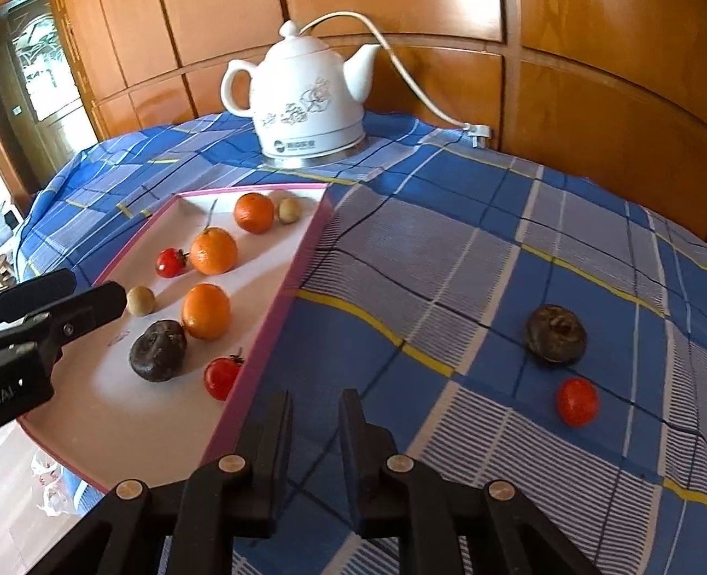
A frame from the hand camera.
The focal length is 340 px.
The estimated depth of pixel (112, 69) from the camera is 0.765 metres.
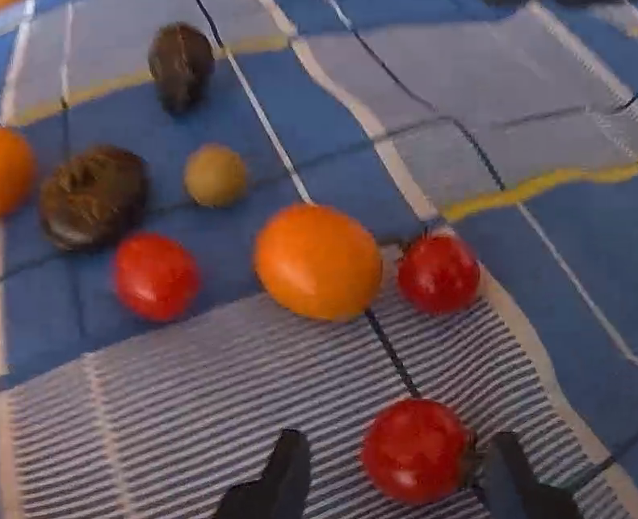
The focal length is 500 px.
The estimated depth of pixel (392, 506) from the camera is 0.120 metres.
